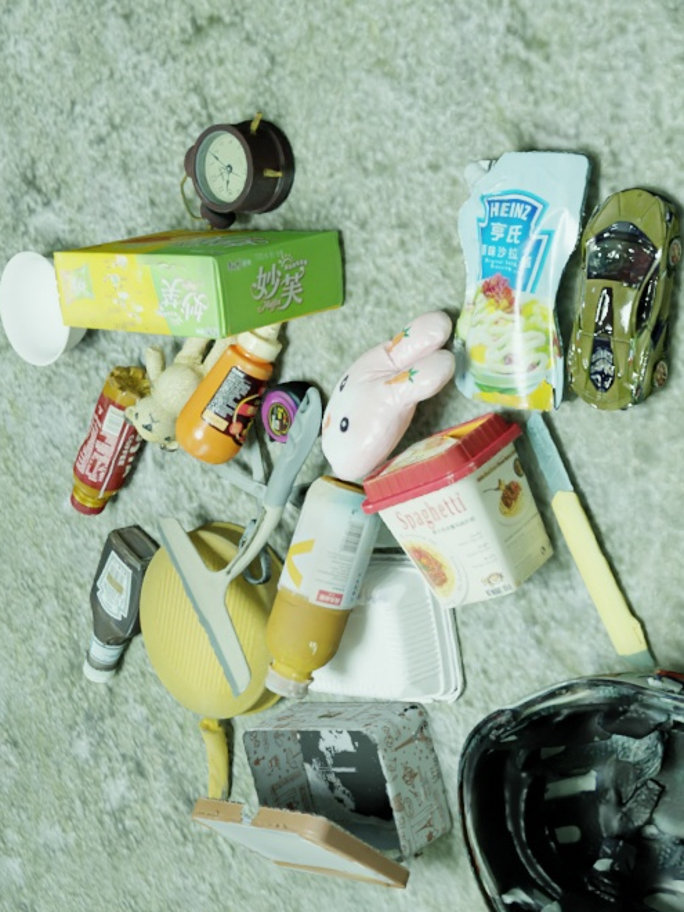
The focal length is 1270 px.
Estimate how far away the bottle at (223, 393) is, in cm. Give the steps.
Edge pixels: (275, 323), (205, 463)
True size ≈ 14.5 cm
Size in the image = sqrt((275 - 205)^2 + (463 - 323)^2) = 157 px
Distance = focal length * true size / size in the image = 1270 * 14.5 / 157 = 117.3 cm
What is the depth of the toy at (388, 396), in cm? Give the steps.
Edge pixels: (448, 315), (329, 466)
True size ≈ 15.8 cm
Size in the image = sqrt((448 - 329)^2 + (466 - 315)^2) = 192 px
Distance = focal length * true size / size in the image = 1270 * 15.8 / 192 = 104.5 cm
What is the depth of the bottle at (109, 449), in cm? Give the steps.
Edge pixels: (141, 366), (85, 514)
True size ≈ 16.6 cm
Size in the image = sqrt((141 - 85)^2 + (514 - 366)^2) = 158 px
Distance = focal length * true size / size in the image = 1270 * 16.6 / 158 = 133.4 cm
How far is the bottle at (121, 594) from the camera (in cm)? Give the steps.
Edge pixels: (135, 525), (97, 682)
True size ≈ 17.7 cm
Size in the image = sqrt((135 - 97)^2 + (682 - 525)^2) = 162 px
Distance = focal length * true size / size in the image = 1270 * 17.7 / 162 = 138.8 cm
